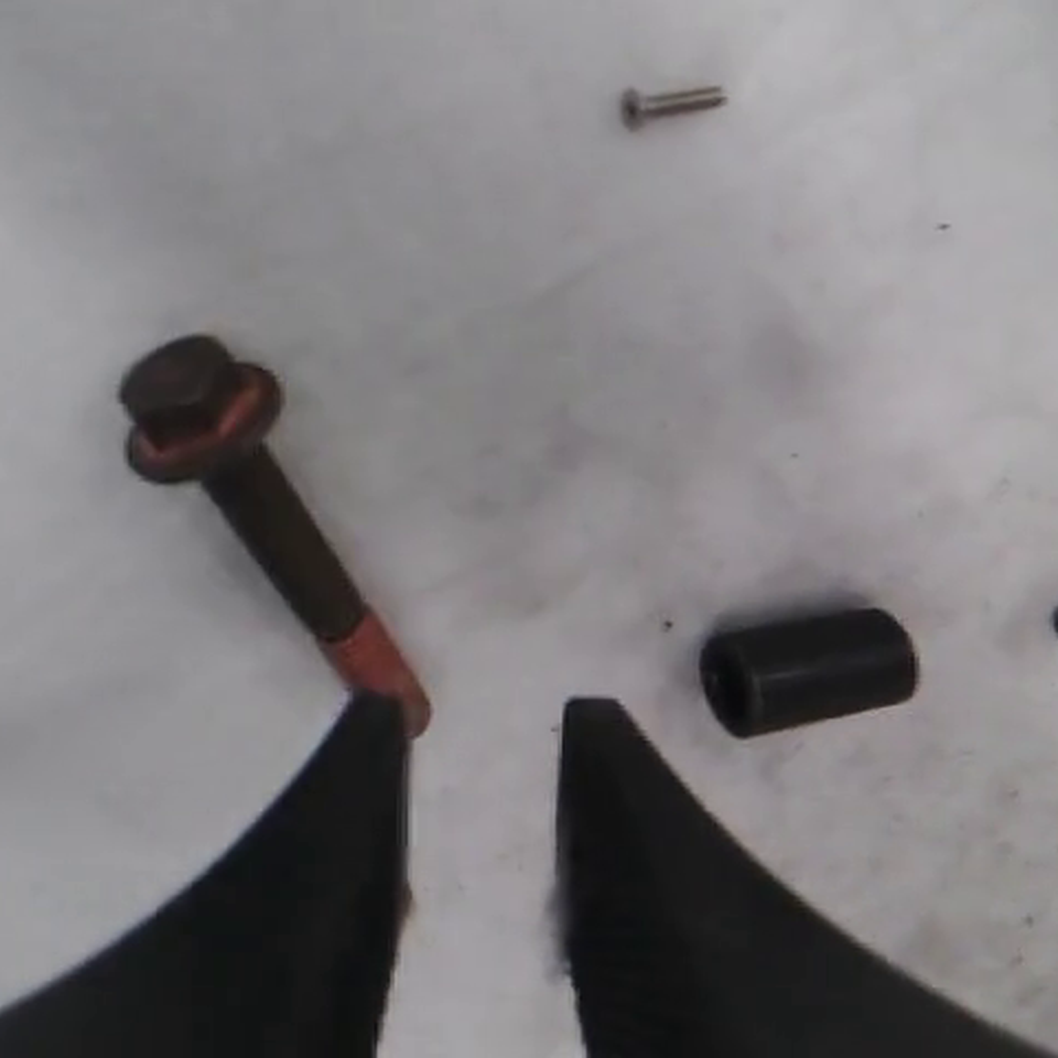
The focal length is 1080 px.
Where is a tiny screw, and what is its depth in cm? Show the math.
Location: (673, 104)
Edge pixels: (622, 109), (717, 106)
Apparent size = √((717 - 622)² + (109 - 106)²) = 95 px
Physical size ≈ 1.4 cm
Distance = focal length · physical size / apparent size = 1080 · 1.4 / 95 = 15.9 cm
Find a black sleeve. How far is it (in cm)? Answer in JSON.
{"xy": [810, 668], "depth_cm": 18.5}
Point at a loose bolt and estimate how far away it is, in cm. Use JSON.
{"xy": [265, 532], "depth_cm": 14.3}
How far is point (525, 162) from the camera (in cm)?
14.4
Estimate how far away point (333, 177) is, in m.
0.138
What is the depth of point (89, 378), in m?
0.140
